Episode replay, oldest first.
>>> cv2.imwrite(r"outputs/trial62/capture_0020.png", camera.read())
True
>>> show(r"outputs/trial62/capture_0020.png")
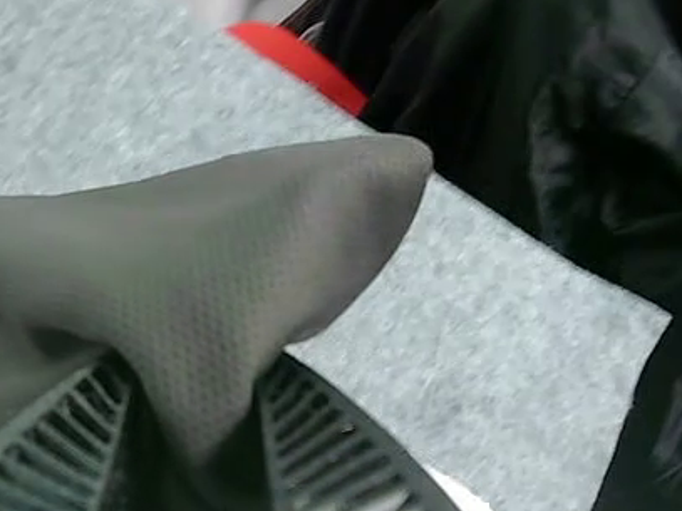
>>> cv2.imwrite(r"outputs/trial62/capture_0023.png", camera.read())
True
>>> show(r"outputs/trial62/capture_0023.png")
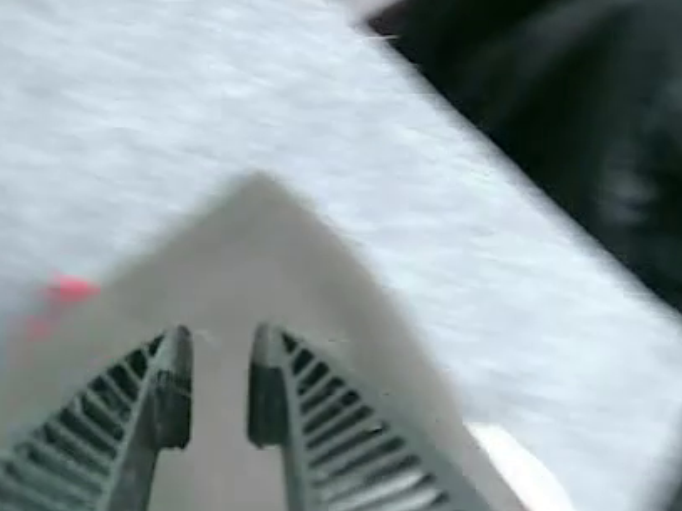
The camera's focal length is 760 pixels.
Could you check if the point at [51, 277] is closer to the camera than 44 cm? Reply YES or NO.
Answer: YES
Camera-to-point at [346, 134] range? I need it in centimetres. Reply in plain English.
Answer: The depth is 41.0 cm.
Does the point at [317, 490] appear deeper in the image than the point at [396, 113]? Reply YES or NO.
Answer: NO
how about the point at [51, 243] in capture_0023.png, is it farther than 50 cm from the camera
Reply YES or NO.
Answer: NO
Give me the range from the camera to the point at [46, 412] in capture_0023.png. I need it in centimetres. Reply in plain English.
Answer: Roughly 10.1 cm.
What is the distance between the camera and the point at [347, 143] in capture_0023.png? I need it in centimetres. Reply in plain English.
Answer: I'd say 40.8 cm.
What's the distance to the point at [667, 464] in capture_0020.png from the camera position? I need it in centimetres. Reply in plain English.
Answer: 45.4 cm, roughly.
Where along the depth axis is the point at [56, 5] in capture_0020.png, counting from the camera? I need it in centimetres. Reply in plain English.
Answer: Roughly 41.5 cm from the viewpoint.
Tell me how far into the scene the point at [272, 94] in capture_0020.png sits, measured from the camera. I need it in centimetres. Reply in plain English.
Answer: It's about 42.8 cm away.
